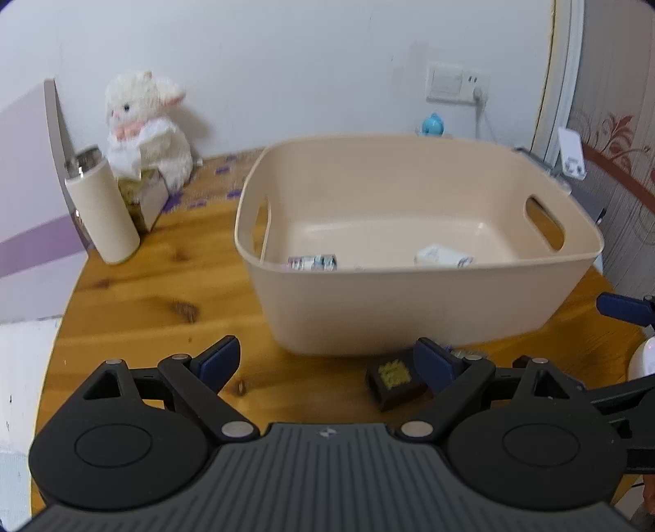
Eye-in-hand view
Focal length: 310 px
Please give distance of the beige basket @ [409, 311] from the spot at pixel [554, 137]. Report lengths in centimeters. Digits only. 87.5
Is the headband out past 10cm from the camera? Not visible
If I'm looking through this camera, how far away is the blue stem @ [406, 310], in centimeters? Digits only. No blue stem visible
Which has the larger depth value, the spot at pixel [539, 67] or the spot at pixel [457, 184]? spot at pixel [539, 67]
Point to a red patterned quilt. Not visible
